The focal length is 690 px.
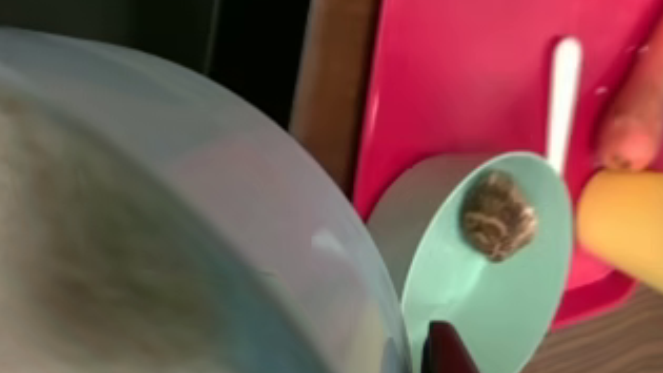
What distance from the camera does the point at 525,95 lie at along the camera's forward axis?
356 millimetres

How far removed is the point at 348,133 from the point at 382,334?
0.210 meters

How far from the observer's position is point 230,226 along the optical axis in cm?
8.0

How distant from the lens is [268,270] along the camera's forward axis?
0.254 feet

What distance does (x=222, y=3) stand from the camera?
237mm

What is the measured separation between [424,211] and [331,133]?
5.1 centimetres

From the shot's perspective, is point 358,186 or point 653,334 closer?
point 358,186

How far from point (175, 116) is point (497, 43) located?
26.2 cm

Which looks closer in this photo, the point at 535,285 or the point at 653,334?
the point at 535,285

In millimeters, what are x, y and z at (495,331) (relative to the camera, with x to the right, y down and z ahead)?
(83, 72, 345)

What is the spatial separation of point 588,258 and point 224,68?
298 mm

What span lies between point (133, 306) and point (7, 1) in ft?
0.381

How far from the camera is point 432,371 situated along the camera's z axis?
0.078 meters

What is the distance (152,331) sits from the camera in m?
0.129

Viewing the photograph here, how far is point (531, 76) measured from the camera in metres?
0.356

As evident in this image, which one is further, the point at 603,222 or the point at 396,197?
the point at 603,222

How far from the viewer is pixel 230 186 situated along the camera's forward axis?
0.089 meters

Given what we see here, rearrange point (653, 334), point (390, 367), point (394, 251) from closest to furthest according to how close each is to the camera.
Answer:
1. point (390, 367)
2. point (394, 251)
3. point (653, 334)

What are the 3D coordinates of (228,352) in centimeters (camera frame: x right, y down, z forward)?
(-1.7, 2.9, 12.6)

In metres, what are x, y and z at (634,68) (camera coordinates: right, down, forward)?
(0.192, -0.074, 0.408)

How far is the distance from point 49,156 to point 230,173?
43 mm

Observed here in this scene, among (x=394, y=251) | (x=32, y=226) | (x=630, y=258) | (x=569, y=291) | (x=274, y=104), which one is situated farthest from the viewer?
(x=569, y=291)

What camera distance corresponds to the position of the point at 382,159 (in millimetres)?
305
